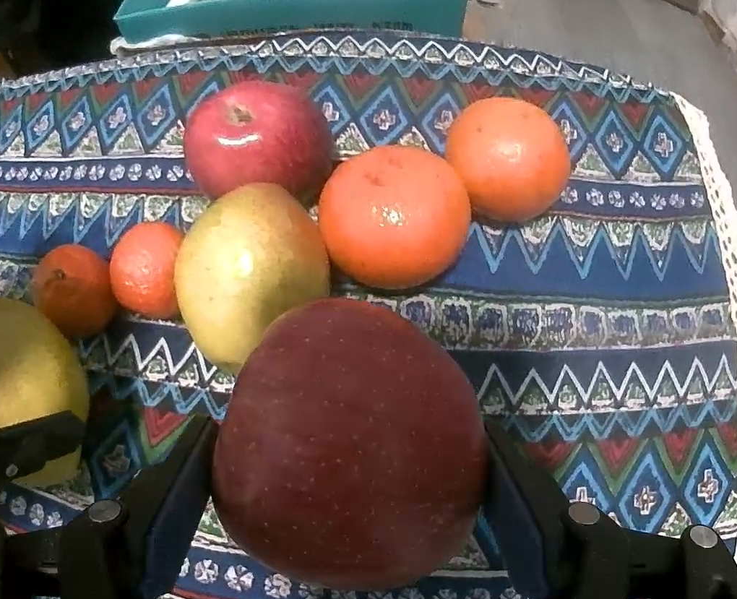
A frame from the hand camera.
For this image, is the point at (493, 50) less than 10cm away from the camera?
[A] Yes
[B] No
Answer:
[B]
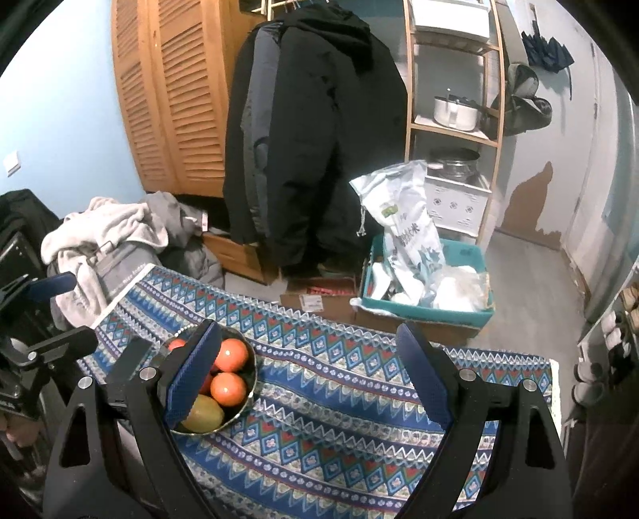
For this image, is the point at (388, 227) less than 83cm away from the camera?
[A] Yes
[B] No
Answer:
[A]
